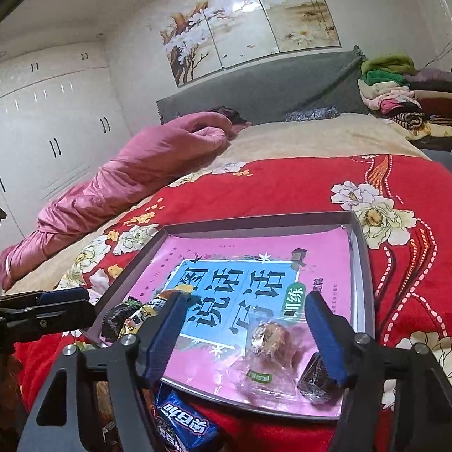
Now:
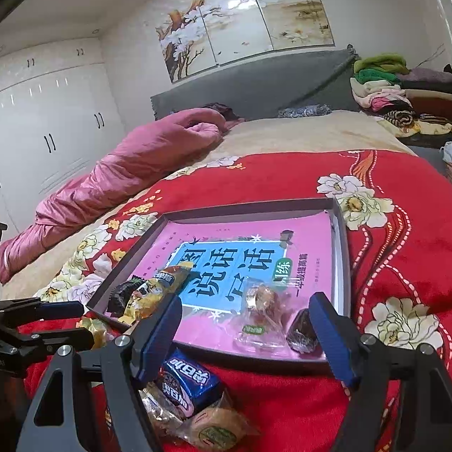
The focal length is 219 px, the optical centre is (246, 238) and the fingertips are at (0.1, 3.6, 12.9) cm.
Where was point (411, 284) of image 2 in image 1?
[439, 316]
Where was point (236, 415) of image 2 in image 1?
out of view
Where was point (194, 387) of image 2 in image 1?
[190, 437]
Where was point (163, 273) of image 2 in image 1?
[159, 299]
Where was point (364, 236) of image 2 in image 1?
[386, 257]
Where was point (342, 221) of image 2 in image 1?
[362, 238]
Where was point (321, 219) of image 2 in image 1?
[337, 236]
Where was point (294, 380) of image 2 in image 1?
[304, 432]
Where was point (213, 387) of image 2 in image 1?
[212, 438]
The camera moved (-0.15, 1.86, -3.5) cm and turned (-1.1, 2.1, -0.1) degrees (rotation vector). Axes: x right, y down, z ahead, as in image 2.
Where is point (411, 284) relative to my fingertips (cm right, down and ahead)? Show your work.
In image 1: (439, 316)
Lens distortion: too large to triangulate
Estimated depth ≈ 16.2 cm
Right of the camera ≈ 15.8 cm
Down from the camera ≈ 4.4 cm
From the fingertips = (right, down, depth) − fingertips = (15.8, 4.4, 16.2) − (0.1, 3.6, 12.9) = (15.7, 0.8, 3.3) cm
Between the fingers? no
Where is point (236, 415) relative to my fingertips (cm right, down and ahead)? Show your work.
In image 1: out of view, so can't triangulate
Estimated depth ≈ 11.6 cm
Right of the camera ≈ -0.8 cm
Down from the camera ≈ 12.4 cm
From the fingertips = (right, down, depth) − fingertips = (-0.8, 12.4, 11.6) − (0.1, 3.6, 12.9) = (-0.9, 8.8, -1.3) cm
Between the fingers? no
